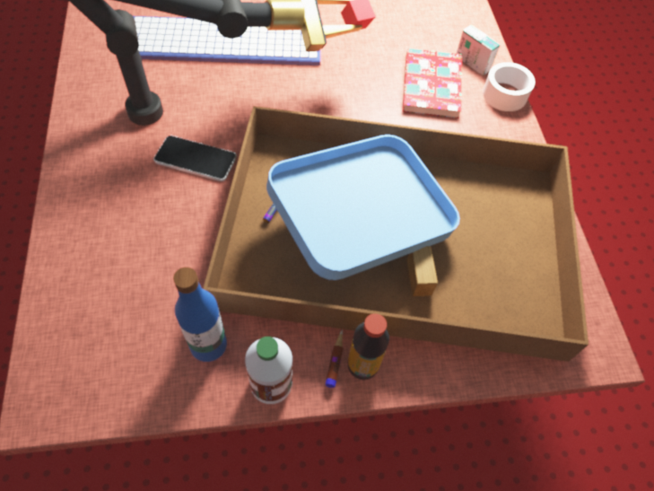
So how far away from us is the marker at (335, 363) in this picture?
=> 90.2 centimeters
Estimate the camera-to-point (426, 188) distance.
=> 106.1 centimeters
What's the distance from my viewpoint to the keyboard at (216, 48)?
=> 126.6 centimeters
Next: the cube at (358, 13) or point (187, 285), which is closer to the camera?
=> point (187, 285)
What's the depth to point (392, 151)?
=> 109.4 centimeters
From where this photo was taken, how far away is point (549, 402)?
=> 160.5 centimeters
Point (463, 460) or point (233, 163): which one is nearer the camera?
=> point (233, 163)
